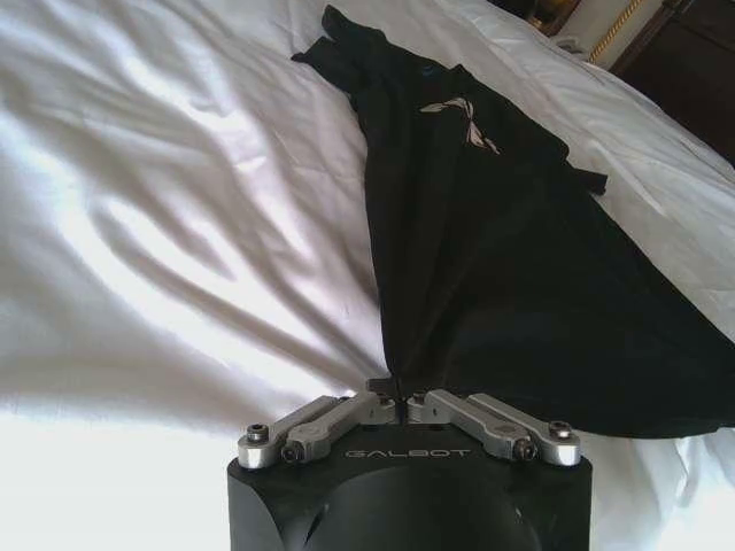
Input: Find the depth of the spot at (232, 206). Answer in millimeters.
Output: 303 millimeters
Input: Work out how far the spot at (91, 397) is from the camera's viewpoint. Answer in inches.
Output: 7.6 inches
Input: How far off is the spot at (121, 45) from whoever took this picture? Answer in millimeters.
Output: 362 millimeters
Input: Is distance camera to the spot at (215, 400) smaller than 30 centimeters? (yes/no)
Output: yes
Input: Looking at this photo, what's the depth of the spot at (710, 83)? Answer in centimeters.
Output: 182.6 centimeters
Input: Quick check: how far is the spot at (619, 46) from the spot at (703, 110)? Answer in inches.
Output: 25.4 inches
